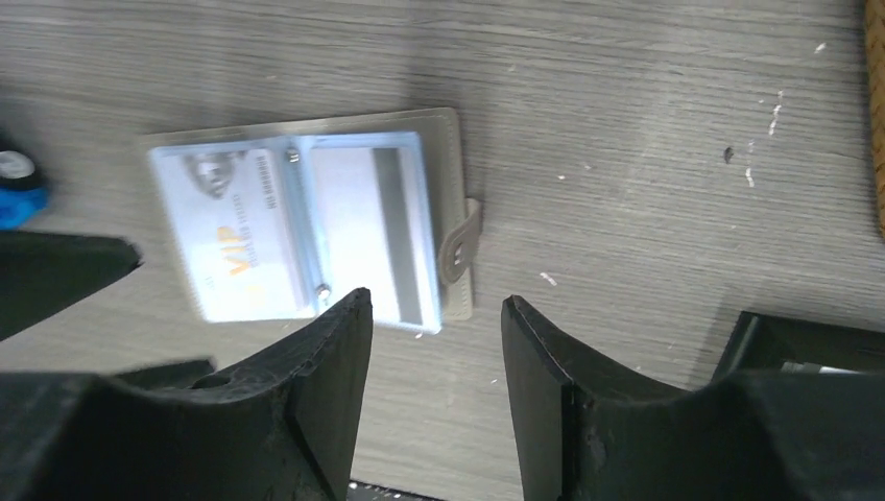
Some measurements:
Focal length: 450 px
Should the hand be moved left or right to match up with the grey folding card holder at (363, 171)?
left
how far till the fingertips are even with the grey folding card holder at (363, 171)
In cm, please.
7.3
